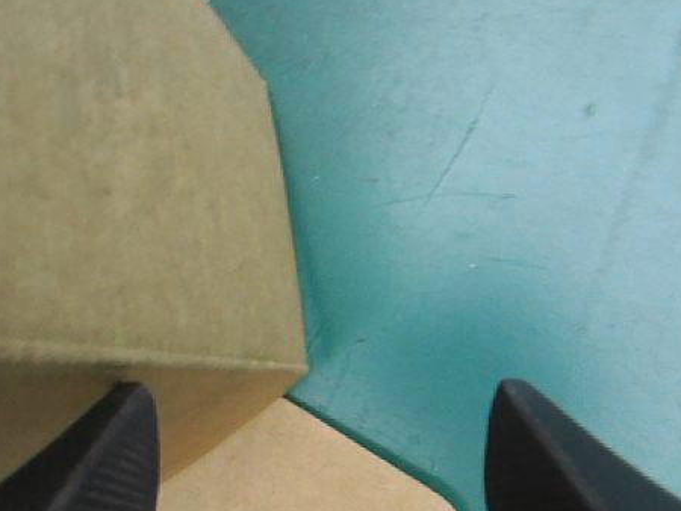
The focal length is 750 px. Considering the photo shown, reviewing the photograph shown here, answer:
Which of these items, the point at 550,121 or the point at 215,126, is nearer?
the point at 215,126

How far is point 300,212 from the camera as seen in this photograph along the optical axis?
0.263m

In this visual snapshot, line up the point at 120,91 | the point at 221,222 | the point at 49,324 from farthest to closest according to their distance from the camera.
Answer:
1. the point at 221,222
2. the point at 120,91
3. the point at 49,324

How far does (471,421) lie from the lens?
0.821 ft

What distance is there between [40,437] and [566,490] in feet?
0.277

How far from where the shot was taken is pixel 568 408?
245 millimetres

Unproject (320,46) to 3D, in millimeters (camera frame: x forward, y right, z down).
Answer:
(264, -7, -74)

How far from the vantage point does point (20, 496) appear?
0.275 feet

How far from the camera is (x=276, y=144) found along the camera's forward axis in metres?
0.261

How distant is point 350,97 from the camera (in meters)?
0.261

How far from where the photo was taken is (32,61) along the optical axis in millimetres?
109

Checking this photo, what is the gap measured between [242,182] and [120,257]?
8.8cm

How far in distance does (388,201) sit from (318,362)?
0.198ft

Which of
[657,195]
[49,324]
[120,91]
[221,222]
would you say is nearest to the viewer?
[49,324]

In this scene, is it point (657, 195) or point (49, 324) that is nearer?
point (49, 324)

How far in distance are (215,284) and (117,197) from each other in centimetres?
4.6

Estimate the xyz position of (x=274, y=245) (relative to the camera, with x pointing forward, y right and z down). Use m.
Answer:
(0.233, -0.021, -0.003)

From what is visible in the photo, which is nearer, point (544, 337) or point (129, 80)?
point (129, 80)

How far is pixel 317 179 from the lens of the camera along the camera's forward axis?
0.861ft

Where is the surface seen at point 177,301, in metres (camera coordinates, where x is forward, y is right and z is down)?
(0.145, -0.032, 0.009)

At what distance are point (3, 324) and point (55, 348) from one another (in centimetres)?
1.1

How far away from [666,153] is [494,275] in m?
0.066

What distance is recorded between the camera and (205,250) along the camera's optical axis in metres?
0.167
